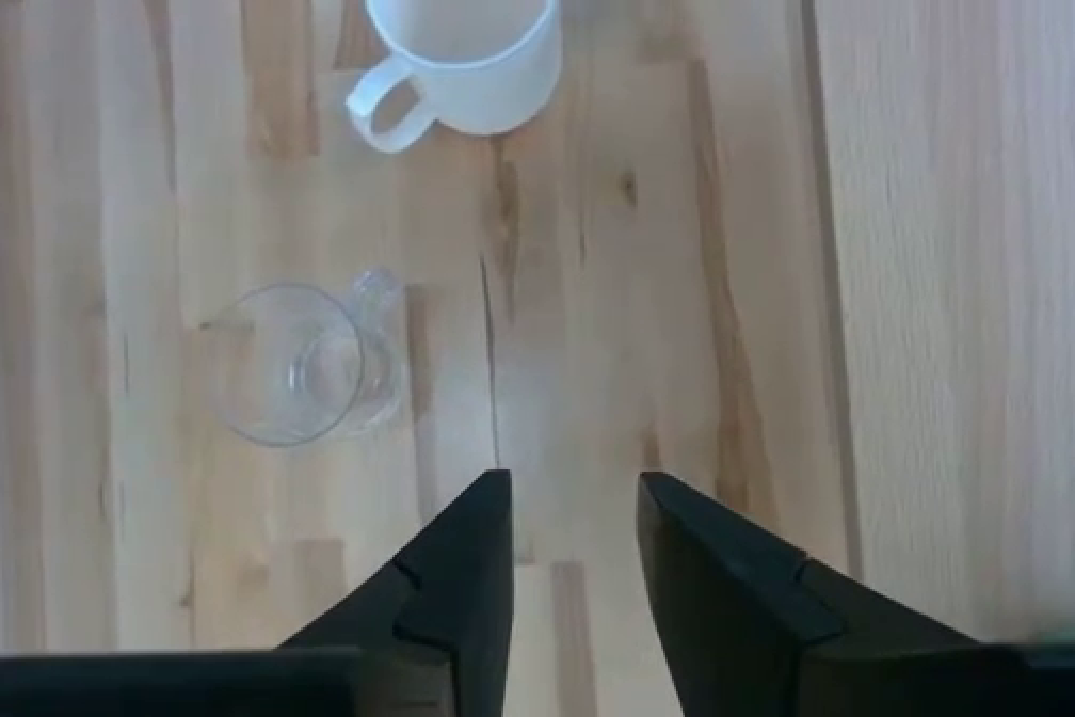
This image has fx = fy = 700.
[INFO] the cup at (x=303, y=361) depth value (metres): 0.390
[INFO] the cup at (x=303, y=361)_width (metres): 0.107
